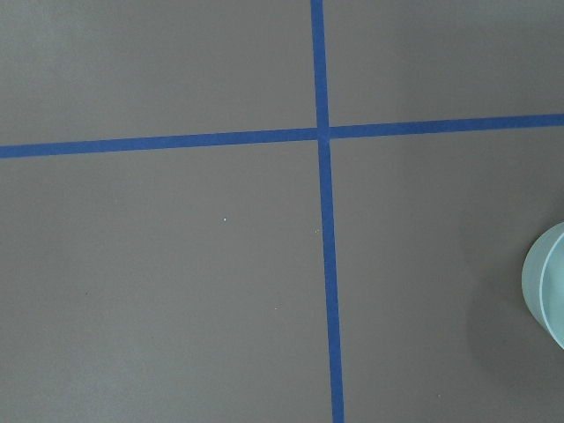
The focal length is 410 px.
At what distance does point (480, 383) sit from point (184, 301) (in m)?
0.27

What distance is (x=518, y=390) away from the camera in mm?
352

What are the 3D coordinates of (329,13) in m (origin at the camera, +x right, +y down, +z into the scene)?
(0.039, -0.166, 0.340)

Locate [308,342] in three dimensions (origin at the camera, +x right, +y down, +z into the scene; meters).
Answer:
(0.023, 0.111, 0.353)

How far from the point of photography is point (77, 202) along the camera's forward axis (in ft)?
1.15

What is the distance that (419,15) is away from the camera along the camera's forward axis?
33.9 cm

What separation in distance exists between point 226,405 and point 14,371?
18.9 centimetres

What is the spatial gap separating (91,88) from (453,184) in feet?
1.04

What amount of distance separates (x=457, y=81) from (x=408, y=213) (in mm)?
117

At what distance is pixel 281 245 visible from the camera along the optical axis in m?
0.35

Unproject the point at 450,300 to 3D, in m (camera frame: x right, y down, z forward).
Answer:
(0.144, 0.074, 0.349)

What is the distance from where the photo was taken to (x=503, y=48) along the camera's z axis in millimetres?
339

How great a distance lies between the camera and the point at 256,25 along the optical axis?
341mm

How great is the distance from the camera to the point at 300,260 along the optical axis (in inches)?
13.77

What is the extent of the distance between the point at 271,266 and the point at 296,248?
0.03 m

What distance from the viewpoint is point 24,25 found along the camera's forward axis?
0.34 meters

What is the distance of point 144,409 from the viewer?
35.7 centimetres

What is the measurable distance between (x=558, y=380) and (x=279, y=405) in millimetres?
242
